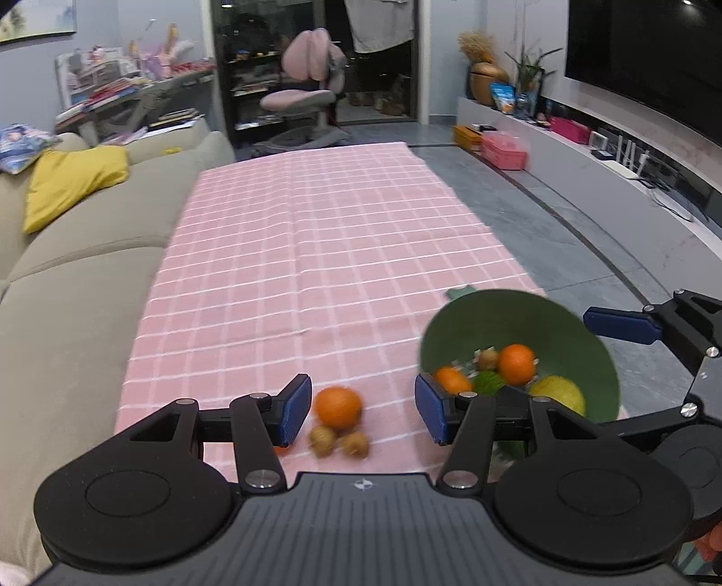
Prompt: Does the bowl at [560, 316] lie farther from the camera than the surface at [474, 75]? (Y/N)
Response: N

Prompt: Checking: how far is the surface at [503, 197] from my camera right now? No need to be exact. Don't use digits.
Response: Five feet

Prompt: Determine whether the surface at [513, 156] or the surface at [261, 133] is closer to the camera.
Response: The surface at [513, 156]

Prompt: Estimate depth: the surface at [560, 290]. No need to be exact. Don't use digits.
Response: Three feet

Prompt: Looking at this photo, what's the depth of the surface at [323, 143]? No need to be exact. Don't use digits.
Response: Seven feet

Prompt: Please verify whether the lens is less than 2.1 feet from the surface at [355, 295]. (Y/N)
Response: Y

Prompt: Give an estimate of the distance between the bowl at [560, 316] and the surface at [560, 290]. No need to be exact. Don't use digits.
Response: Three feet

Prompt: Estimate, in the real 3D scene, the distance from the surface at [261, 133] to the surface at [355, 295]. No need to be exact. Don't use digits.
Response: Eight feet

